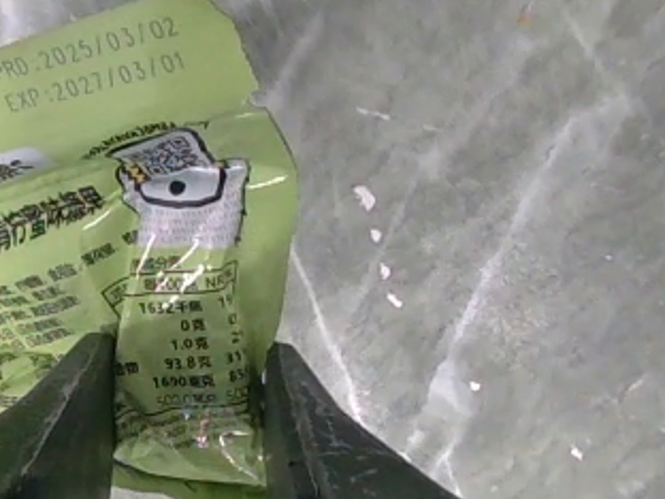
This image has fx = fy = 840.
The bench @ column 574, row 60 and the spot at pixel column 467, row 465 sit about 11.8 cm from each other.
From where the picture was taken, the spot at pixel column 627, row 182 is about 22.2 cm away.
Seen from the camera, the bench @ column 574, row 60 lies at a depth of 21.2 cm.
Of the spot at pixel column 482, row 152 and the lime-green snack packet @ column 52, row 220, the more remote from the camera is the spot at pixel column 482, row 152.
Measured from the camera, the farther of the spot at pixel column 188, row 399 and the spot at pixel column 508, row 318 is the spot at pixel column 508, row 318.
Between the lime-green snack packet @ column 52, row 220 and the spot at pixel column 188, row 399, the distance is 3.8 cm.
